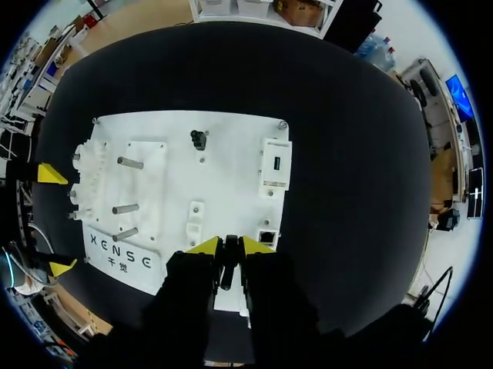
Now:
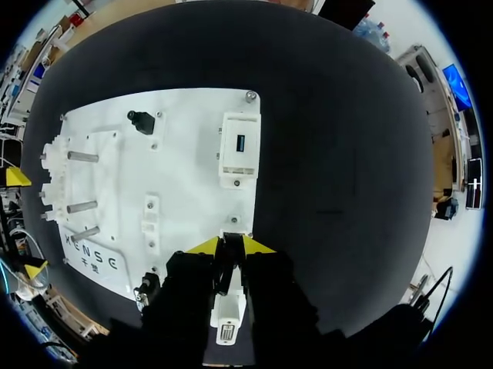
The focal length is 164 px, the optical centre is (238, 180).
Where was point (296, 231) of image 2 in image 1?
[313, 233]
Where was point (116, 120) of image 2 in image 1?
[163, 132]
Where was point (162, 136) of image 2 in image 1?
[210, 152]
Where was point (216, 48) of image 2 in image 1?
[250, 76]
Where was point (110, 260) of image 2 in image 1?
[144, 259]
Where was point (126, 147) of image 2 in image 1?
[173, 158]
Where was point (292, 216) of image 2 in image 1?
[310, 221]
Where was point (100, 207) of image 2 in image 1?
[142, 210]
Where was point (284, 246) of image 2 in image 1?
[303, 245]
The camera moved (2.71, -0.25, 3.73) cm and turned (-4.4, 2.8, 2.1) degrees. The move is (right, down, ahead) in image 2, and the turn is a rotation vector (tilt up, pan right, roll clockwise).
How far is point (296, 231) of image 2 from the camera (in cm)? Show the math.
In image 1: (313, 233)
Lens distortion: too large to triangulate
Estimated depth ≈ 14.5 cm
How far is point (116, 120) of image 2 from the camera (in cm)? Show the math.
In image 1: (163, 132)
Lens distortion: too large to triangulate
Estimated depth ≈ 13.3 cm
